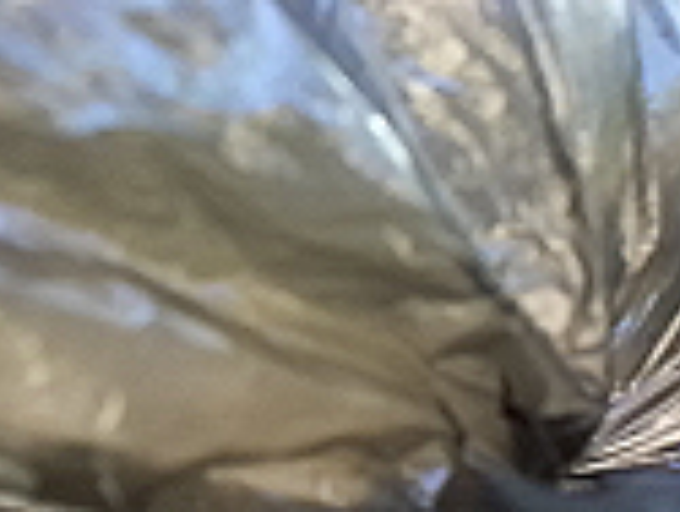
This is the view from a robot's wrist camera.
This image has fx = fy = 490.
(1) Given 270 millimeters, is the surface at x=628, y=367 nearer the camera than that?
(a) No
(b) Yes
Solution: b
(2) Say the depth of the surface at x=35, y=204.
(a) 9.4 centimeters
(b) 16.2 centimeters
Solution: a
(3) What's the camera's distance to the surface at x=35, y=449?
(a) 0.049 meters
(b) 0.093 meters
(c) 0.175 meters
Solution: b
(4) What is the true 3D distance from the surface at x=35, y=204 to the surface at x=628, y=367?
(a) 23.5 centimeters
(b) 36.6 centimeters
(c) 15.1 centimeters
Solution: c
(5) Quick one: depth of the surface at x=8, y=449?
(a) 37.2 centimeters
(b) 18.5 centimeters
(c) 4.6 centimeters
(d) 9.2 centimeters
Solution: d
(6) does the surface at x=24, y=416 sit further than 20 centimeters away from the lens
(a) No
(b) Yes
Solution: a
